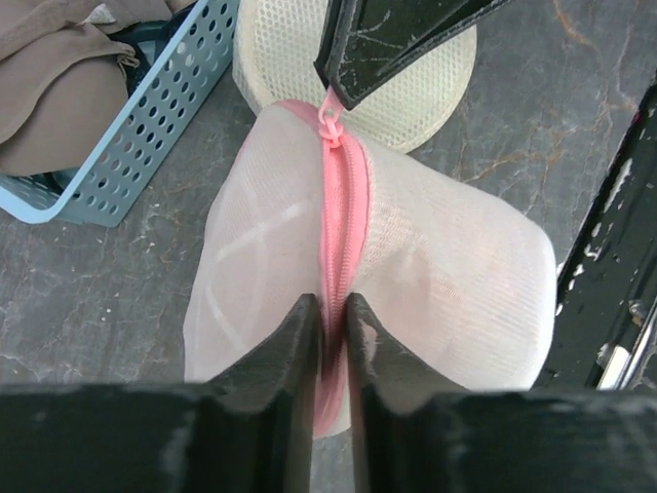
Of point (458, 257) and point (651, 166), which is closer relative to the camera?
point (458, 257)

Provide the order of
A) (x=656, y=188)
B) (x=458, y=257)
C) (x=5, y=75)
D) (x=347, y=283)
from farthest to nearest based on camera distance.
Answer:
(x=656, y=188) → (x=5, y=75) → (x=458, y=257) → (x=347, y=283)

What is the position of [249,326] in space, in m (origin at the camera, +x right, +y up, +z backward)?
(-0.028, -0.029, -0.160)

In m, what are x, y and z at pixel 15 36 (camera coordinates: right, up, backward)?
(-0.214, 0.144, -0.305)

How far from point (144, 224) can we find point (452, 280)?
0.897 ft

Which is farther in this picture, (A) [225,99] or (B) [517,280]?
(A) [225,99]

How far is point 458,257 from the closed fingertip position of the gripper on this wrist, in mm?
51

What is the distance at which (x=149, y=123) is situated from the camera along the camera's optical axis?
1.013 ft

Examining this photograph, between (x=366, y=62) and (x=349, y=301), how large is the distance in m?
0.071

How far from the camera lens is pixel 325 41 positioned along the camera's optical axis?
13.0cm

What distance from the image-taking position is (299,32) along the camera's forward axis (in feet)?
0.977

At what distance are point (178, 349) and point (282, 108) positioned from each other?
0.754 feet

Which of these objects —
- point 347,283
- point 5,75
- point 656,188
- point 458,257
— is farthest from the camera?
point 656,188

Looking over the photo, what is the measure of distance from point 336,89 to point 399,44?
23 millimetres

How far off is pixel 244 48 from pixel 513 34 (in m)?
0.217

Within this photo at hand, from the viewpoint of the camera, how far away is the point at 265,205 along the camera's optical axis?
0.532ft

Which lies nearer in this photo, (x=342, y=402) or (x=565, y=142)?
(x=342, y=402)

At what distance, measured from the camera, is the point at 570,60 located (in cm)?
34.7

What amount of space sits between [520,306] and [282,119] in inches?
4.64

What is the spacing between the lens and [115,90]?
33.1cm

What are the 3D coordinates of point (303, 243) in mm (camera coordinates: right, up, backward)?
(-8, 1, -150)

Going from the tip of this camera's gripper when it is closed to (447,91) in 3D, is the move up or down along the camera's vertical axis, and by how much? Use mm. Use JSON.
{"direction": "up", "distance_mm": 128}

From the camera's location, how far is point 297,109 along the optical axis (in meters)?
0.175

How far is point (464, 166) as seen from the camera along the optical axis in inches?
13.42

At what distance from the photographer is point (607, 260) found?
1.057 feet

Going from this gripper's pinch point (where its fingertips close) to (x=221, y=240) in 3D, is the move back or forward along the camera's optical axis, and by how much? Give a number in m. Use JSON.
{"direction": "forward", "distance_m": 0.022}

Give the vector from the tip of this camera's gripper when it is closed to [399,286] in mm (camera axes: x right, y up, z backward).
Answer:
(23, 6, -2)
